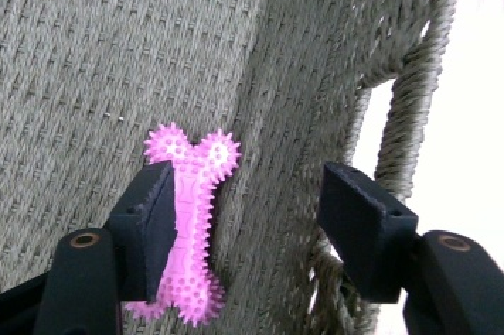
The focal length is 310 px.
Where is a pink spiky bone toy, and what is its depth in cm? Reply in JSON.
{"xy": [194, 229], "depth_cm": 17.9}
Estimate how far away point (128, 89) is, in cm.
20.9
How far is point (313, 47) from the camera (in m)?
0.22
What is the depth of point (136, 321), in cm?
20.2
